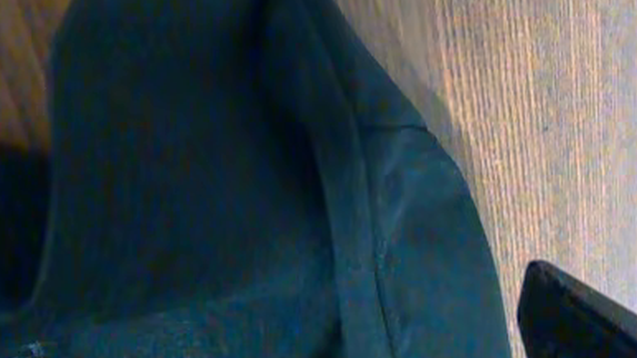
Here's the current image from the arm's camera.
The along-axis distance from the fingertips to the dark garment near (x=241, y=253) works out to 0.017 m.
The side of the gripper that the dark garment near (x=241, y=253) is on is the left.
